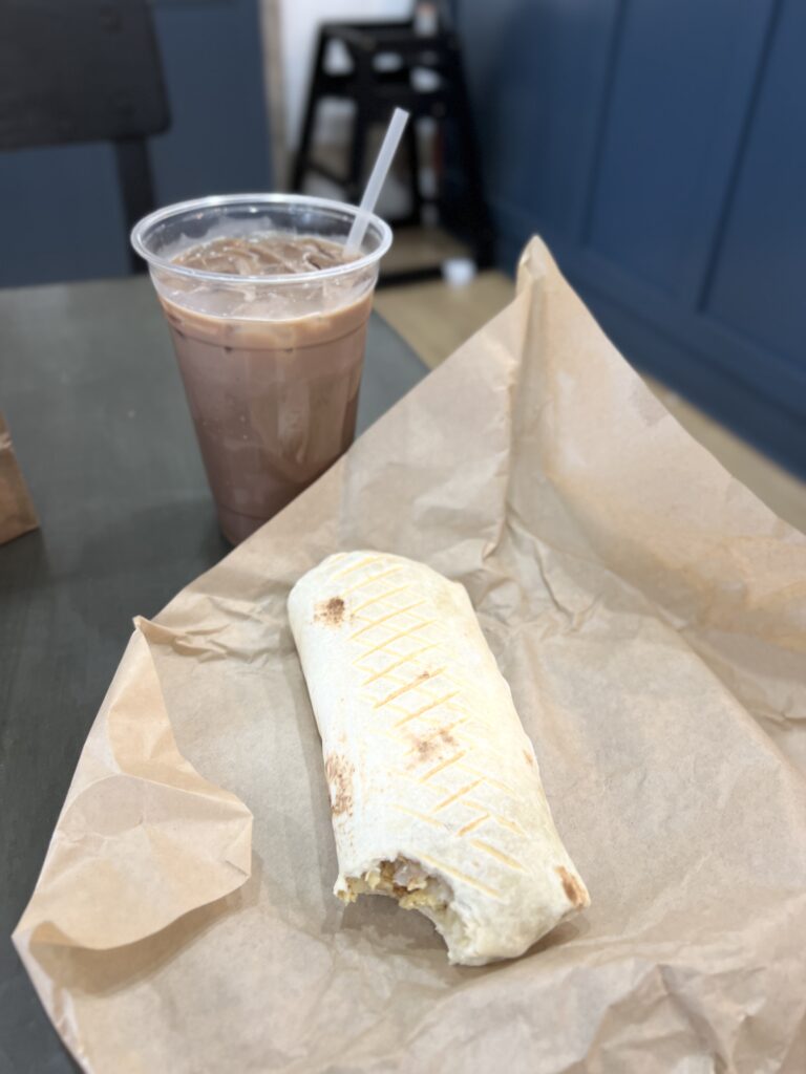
Which has the larger depth value, the spot at <34, 804> or the white straw? white straw
Which is nearest the camera out of the flour tortilla wrap and the spot at <258, 489>? flour tortilla wrap
How far does the camera sit from the clear plastic cup, in inches? Number only. 16.9
When you look at this picture and think about how far things are from the camera, which would you say is nearer, the spot at <701, 613> or the spot at <12, 381>? spot at <701, 613>
Tell me how far it is between the flour tortilla wrap at pixel <427, 757> and the clear plastic cup at pixel <263, 346>. [inches] Number only. 6.4
In the actual world, the spot at <258, 489> is how far from the white straw at pixel <376, 179>, in inches? Number only. 5.1
